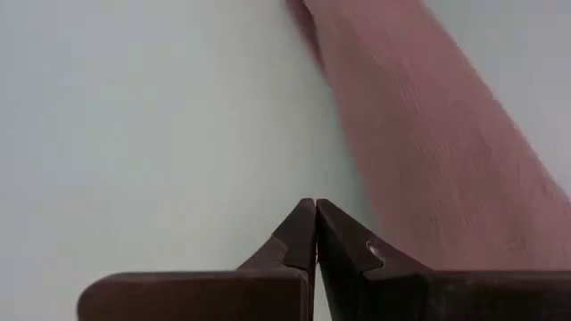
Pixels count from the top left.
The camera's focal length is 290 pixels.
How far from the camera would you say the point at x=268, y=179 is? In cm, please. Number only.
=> 17.8
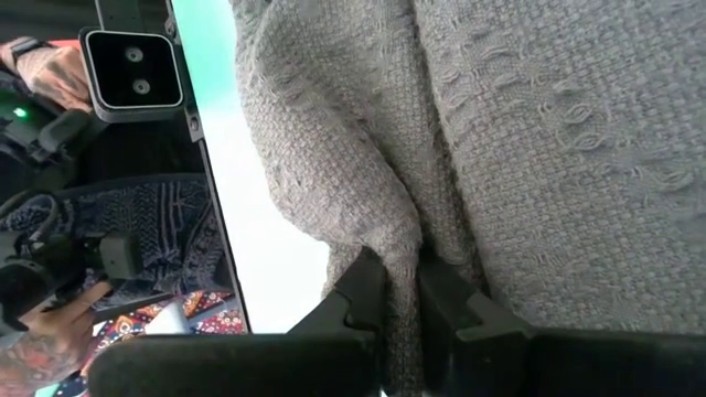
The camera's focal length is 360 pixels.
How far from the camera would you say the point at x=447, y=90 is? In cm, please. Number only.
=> 9.9
